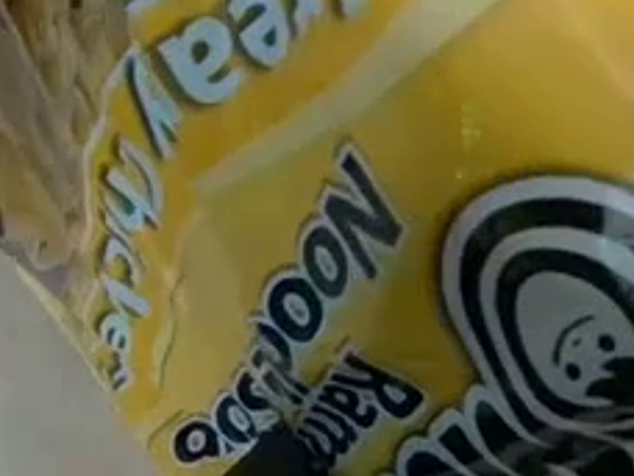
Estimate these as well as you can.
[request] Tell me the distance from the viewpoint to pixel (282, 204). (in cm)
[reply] 8.0 centimetres
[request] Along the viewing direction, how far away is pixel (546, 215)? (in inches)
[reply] 2.4 inches
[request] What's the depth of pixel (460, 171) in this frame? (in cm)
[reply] 6.4 centimetres
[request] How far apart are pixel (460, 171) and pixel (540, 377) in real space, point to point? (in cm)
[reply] 1.6 centimetres
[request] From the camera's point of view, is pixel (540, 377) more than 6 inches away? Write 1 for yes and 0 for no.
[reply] 0
